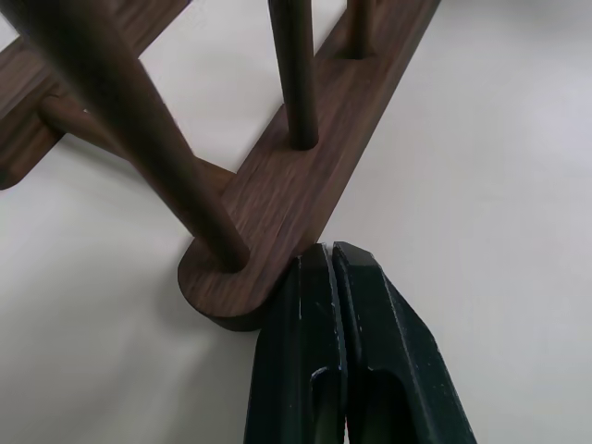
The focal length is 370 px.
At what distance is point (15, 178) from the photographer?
13.1 centimetres

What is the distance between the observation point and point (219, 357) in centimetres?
9.1

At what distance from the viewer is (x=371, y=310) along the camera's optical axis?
0.215 ft

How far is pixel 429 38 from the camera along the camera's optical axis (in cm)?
14.1

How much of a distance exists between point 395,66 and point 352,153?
38mm

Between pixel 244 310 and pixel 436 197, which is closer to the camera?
pixel 244 310

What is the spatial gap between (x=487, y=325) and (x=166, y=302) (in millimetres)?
85

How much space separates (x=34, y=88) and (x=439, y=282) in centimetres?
15.1

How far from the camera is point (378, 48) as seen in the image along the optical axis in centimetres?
12.3

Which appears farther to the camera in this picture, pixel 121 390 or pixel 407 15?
pixel 407 15

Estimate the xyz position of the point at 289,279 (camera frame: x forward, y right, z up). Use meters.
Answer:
(0.077, -0.001, -0.011)

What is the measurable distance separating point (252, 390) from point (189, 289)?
0.037 metres

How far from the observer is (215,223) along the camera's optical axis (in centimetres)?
7.0

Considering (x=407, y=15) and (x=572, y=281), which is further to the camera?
(x=407, y=15)

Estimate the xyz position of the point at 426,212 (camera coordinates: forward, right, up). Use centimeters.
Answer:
(10.7, 3.9, 0.4)

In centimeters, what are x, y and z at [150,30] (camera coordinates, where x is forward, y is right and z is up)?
(16.1, -6.4, 8.7)

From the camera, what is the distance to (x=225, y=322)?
0.087 m

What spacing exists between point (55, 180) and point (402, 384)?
0.131 metres

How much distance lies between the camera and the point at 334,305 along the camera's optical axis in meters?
0.067

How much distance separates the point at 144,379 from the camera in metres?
0.091

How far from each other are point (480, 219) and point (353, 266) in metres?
0.054
